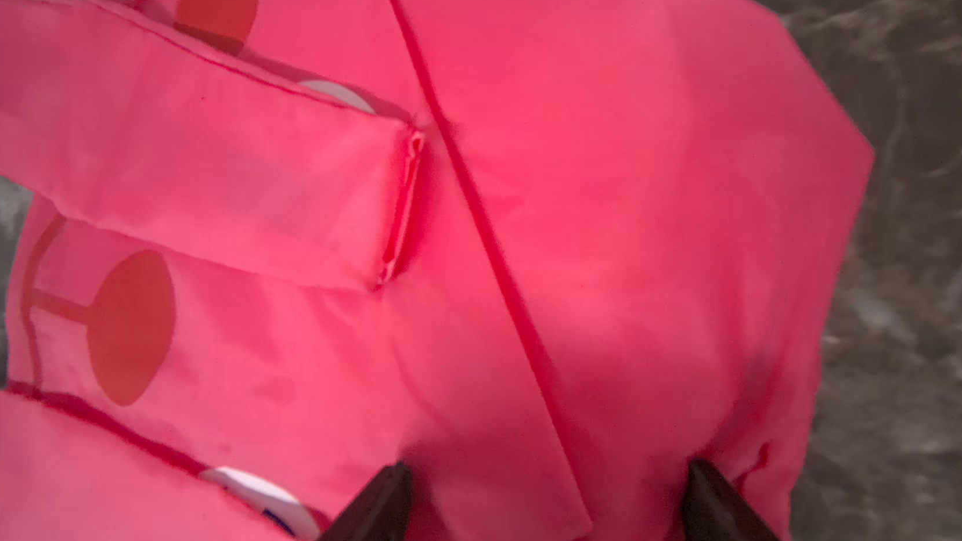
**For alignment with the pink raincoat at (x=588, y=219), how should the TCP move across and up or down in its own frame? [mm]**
12 millimeters right, then 55 millimeters up

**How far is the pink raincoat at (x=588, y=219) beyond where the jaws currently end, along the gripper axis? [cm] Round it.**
about 3 centimeters

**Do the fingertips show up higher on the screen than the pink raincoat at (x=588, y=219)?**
no

